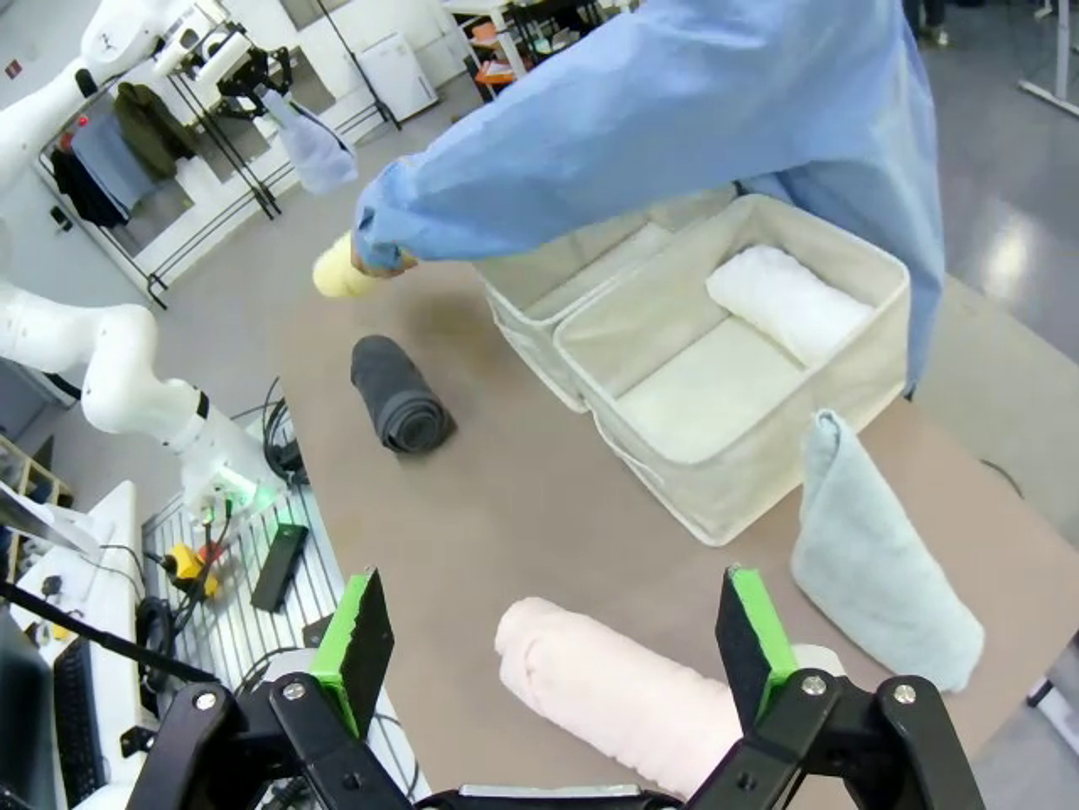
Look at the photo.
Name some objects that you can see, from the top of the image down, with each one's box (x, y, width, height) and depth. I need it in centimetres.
white cabinet: [359, 34, 79, 86]; 357.8 cm
dark green jacket: [115, 83, 81, 96]; 307.1 cm
beige fabric storage box: [475, 187, 260, 225]; 81.4 cm
beige fabric storage box: [555, 196, 354, 349]; 61.7 cm
white rolled towel: [706, 245, 167, 121]; 59.1 cm
dark gray rolled towel: [351, 336, 104, 118]; 68.7 cm
light blue towel: [792, 410, 193, 282]; 37.7 cm
pink rolled towel: [496, 597, 246, 201]; 40.7 cm
black keyboard: [54, 638, 51, 169]; 79.9 cm

